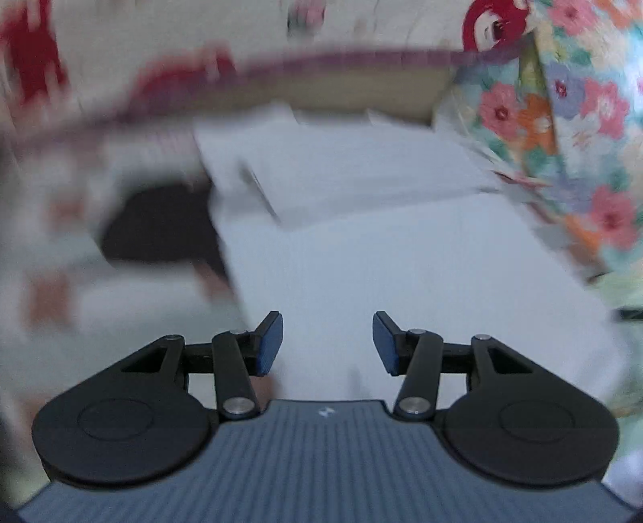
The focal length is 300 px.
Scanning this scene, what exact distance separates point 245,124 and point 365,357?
403 mm

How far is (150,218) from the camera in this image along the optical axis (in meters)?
0.309

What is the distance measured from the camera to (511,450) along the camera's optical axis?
0.132 ft

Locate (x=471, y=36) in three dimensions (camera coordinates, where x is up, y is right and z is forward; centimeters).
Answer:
(46.2, 31.7, 47.2)

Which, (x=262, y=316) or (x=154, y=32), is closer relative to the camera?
(x=262, y=316)

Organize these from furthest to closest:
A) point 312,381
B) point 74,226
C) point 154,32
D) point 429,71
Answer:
point 429,71, point 154,32, point 74,226, point 312,381

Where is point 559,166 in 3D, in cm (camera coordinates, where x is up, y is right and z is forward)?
(20.8, 58.9, 56.4)

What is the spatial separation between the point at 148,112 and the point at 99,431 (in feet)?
1.737

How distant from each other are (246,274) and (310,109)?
0.403 m

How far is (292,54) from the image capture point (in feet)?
1.464

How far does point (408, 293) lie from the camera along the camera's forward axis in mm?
308

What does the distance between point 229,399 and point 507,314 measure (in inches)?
14.03

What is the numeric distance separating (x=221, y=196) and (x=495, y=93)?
0.693m

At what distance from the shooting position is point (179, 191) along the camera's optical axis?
35.0cm

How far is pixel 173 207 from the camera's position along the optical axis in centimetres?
32.9

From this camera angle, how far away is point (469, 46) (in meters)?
0.489

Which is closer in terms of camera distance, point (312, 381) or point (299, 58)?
point (312, 381)

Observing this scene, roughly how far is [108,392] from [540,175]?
83.8 centimetres

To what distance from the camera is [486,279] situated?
1.144ft

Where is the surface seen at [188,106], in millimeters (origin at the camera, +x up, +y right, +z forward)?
(251, -238, 446)

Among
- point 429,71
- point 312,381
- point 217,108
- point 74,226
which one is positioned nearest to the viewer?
point 312,381

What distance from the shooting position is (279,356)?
23.8 centimetres

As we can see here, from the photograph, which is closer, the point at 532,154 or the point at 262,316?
the point at 262,316
